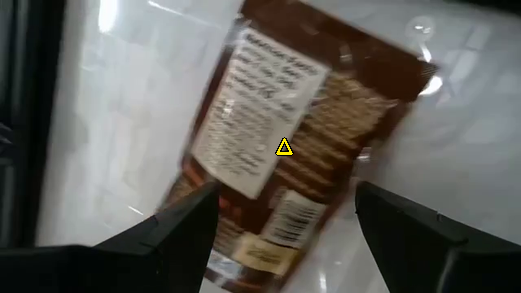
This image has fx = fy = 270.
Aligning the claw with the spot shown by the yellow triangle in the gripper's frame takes 0.2 centimetres to the left and 1.5 centimetres up.
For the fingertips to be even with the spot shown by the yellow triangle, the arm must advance 1.3 centimetres.
